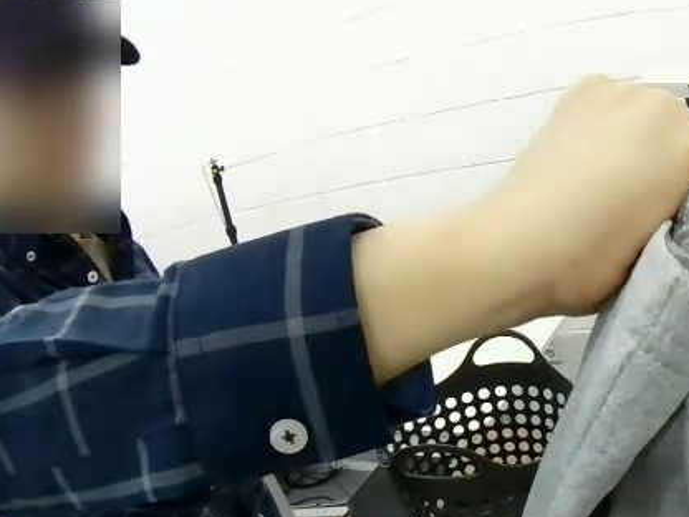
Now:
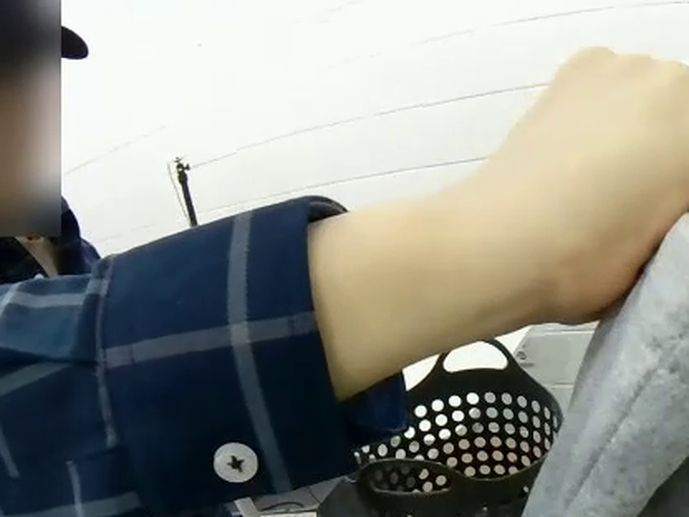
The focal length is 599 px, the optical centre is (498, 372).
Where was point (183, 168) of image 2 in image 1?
[217, 169]
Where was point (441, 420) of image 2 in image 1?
[470, 411]
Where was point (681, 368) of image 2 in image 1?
[654, 350]
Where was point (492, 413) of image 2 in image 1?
[519, 405]
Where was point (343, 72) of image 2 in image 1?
[374, 75]
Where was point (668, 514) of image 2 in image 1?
[653, 467]
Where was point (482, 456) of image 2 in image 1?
[509, 446]
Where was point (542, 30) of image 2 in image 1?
[568, 33]
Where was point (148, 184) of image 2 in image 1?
[181, 185]
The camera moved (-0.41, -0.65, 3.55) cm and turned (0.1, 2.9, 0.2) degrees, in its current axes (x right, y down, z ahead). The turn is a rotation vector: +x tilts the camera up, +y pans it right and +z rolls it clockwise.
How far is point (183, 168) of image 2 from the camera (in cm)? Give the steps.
In image 1: (217, 169)
Lens distortion: too large to triangulate
Depth ≈ 155.8 cm
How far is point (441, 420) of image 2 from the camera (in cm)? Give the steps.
In image 1: (470, 411)
Lens distortion: small
Corrected for the turn = (470, 411) rotated by (-0.1, -2.9, -0.2) degrees = (440, 412)
Disparity in y = 412 - 420 = -8 px, too small to triangulate
Depth ≈ 74.1 cm
